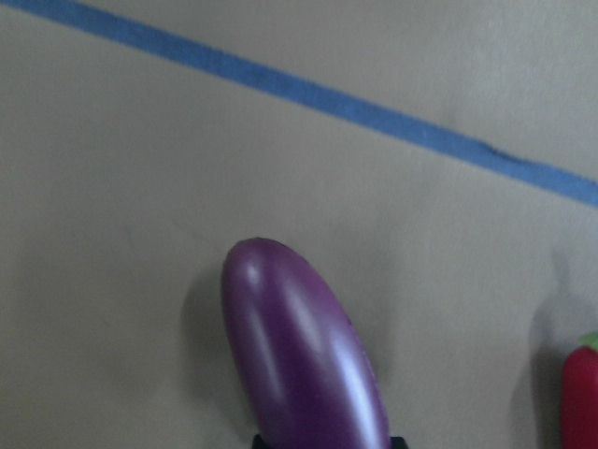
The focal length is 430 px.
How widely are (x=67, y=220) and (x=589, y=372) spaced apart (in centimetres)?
19.6

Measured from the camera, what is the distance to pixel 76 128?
0.16 meters

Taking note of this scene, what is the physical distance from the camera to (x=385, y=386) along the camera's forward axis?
0.17m

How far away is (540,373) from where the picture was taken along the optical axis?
0.568ft

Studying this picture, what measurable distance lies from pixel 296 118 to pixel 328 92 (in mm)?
16

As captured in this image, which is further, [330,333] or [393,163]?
[393,163]

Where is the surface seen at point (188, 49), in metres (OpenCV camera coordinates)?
(-0.043, -0.069, 0.169)

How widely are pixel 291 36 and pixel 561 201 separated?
0.13 metres

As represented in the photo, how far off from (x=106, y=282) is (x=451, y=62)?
0.16 metres

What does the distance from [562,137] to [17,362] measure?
22.9 centimetres

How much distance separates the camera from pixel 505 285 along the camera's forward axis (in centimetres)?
17.4

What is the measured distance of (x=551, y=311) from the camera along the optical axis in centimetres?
17.5

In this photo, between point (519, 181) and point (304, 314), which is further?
point (519, 181)

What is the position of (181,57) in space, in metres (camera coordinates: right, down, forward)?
(-0.046, -0.066, 0.168)

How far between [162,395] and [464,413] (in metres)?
0.12

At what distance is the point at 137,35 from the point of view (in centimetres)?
16.7

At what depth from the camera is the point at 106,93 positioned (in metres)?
0.17

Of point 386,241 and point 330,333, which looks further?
point 386,241

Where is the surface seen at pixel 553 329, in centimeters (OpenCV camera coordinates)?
(10.2, 4.1, 17.4)

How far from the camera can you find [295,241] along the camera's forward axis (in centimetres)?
16.9

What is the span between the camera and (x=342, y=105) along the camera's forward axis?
17.2 centimetres
